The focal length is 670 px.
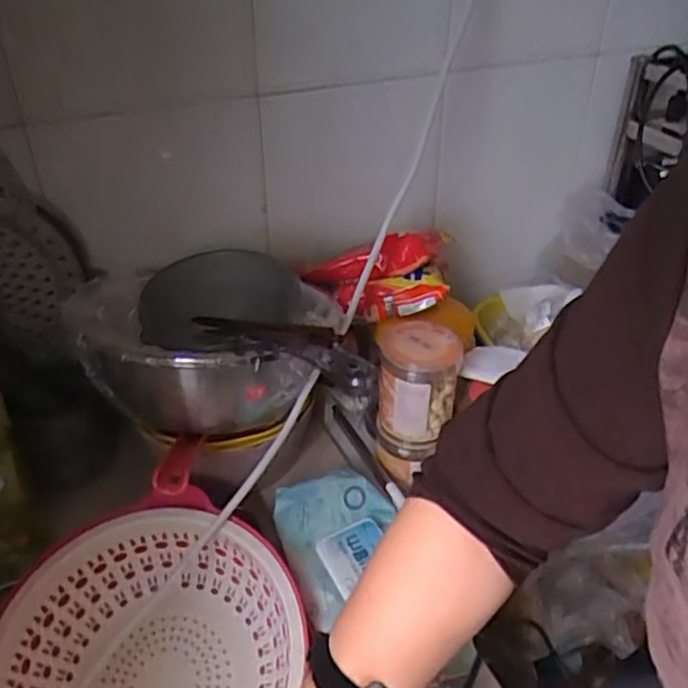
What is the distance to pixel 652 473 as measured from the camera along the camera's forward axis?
1.056ft

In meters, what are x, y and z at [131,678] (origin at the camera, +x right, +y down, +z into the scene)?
(-0.210, 0.331, 0.665)

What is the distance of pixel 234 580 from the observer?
701 millimetres

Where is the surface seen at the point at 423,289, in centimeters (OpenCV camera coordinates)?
(8.9, -6.1, 75.5)

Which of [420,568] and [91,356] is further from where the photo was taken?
[91,356]

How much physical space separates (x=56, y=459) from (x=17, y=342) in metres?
0.144

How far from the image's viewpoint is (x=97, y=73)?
79.8 centimetres

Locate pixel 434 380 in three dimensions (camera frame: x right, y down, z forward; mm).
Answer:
(97, 39, 714)

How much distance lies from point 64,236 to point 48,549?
0.329 metres

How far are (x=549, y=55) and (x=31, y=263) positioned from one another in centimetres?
70.2

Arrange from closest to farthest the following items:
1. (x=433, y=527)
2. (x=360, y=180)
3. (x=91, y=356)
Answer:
(x=433, y=527) < (x=91, y=356) < (x=360, y=180)

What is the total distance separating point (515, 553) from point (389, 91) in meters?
0.631

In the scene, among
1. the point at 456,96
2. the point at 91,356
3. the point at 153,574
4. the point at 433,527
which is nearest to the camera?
the point at 433,527

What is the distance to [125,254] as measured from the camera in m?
1.150

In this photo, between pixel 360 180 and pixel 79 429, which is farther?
pixel 360 180

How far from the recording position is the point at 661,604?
0.267 metres

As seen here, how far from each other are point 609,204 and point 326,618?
659mm

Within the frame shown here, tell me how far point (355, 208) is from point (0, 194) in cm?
53.4

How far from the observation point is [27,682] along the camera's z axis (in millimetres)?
631

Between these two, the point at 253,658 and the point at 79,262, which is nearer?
the point at 253,658

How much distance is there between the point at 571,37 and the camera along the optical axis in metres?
0.894

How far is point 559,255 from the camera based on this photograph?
1.011 m

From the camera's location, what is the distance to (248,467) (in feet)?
2.474
